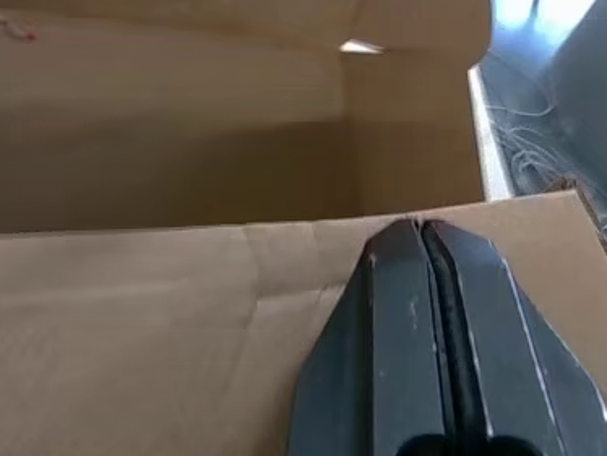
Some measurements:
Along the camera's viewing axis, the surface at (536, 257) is 11 cm out.
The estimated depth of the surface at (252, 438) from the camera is 8 cm.
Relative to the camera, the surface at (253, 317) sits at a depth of 9 cm.
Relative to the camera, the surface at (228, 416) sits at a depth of 8 cm.
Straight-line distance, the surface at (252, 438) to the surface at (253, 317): 2 cm.
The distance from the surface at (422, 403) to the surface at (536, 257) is 6 cm.
